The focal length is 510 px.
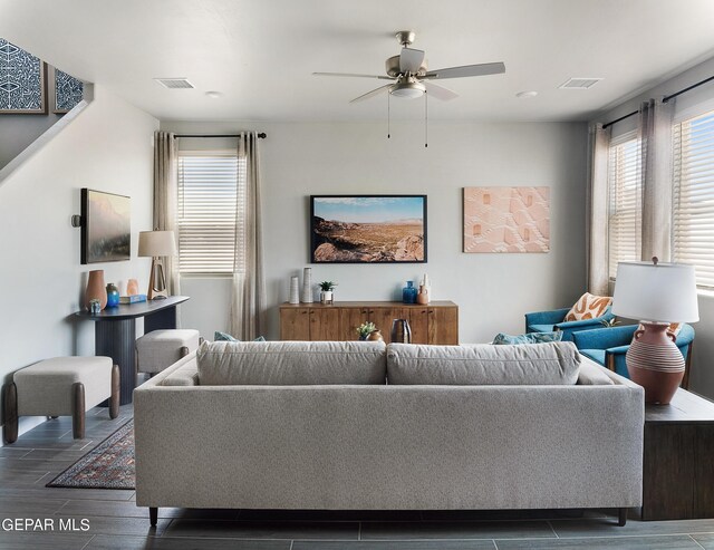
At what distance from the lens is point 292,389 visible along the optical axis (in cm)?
224

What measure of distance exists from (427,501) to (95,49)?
377cm

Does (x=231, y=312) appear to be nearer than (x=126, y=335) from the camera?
No

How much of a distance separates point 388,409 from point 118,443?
2.13m

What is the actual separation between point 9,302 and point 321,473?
2.69 m

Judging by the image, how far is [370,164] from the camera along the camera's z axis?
19.7 feet

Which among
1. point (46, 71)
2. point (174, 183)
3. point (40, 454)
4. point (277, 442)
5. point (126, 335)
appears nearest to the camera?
point (277, 442)

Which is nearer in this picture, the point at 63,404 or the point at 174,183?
the point at 63,404

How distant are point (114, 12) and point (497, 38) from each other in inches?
98.7

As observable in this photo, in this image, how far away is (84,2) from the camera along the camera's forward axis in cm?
299

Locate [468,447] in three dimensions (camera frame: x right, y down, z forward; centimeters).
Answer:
(49, 76, 223)

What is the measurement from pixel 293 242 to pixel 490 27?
339 cm

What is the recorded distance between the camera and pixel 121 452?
10.6 ft

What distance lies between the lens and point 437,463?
224 centimetres

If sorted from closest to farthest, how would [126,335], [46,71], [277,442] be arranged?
[277,442]
[126,335]
[46,71]

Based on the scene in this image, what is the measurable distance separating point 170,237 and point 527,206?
13.2 ft

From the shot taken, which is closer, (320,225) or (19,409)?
(19,409)

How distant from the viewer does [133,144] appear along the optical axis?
5328 millimetres

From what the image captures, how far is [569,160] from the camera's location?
6043mm

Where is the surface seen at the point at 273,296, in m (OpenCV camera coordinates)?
(-0.99, 0.25, 6.06)

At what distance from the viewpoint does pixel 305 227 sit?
6.05 meters

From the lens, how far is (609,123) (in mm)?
5500

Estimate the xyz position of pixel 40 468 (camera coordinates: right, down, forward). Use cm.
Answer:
(-188, 115, 302)
